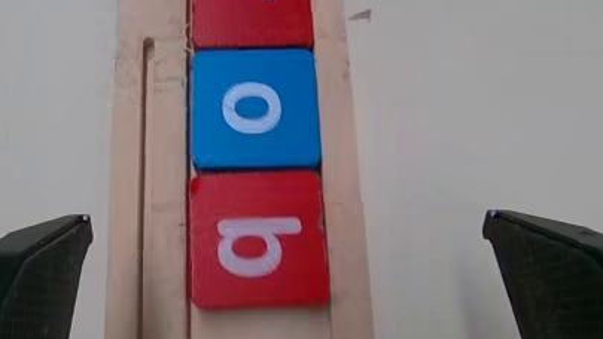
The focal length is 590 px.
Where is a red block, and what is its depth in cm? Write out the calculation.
Pixel: (256, 222)
Opposite edges: (256, 173), (260, 307)
Apparent size = sqrt((260 - 256)^2 + (307 - 173)^2) = 134 px
Actual size: about 3.1 cm
Depth = focal length * actual size / apparent size = 590 * 3.1 / 134 = 13.6 cm
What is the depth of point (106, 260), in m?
0.143
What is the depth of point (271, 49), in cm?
15.0
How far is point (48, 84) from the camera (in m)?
0.156
